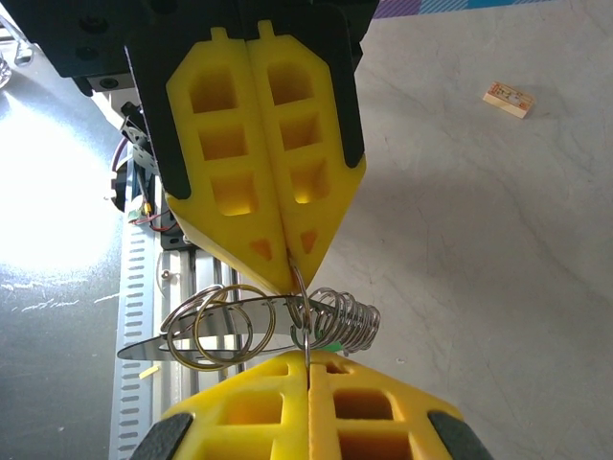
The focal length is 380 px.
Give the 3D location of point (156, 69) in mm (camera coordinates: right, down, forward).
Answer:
(-32, -36, 83)

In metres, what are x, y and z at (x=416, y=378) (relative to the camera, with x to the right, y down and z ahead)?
(0.119, 0.153, 0.390)

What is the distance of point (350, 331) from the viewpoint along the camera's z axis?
125mm

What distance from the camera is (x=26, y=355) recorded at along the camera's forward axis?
40.2 cm

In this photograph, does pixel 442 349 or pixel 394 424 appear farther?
pixel 442 349

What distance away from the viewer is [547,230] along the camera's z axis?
45.3 centimetres

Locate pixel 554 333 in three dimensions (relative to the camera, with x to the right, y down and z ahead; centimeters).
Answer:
(27.4, 11.2, 40.6)

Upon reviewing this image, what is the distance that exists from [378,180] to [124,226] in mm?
325

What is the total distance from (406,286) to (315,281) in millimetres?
104

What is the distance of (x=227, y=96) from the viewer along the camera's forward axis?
0.090 metres

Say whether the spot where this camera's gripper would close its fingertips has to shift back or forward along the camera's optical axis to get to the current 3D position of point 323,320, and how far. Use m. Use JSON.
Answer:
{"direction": "forward", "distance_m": 0.023}

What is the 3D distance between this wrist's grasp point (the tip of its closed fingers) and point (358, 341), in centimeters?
4.2

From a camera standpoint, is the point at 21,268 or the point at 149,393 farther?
the point at 21,268

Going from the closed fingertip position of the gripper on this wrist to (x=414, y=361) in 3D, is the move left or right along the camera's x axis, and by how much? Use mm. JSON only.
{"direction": "right", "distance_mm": 117}

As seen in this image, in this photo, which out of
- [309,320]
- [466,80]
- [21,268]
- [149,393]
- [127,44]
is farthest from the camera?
[466,80]

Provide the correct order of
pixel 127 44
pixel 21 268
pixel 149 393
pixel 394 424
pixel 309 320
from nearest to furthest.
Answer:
pixel 394 424
pixel 127 44
pixel 309 320
pixel 149 393
pixel 21 268

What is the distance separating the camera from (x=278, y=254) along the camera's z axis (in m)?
0.094

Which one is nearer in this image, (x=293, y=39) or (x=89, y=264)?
(x=293, y=39)

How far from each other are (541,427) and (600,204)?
11.12 inches

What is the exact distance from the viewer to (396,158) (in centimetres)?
49.6

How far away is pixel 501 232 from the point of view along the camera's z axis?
0.454 metres

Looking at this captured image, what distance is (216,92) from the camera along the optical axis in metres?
0.090

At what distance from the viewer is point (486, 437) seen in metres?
0.368

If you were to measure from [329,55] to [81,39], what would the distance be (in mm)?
64

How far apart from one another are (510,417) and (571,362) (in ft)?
0.298

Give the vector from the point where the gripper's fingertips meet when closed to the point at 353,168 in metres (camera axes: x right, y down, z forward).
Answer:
(0.012, -0.051, 0.004)
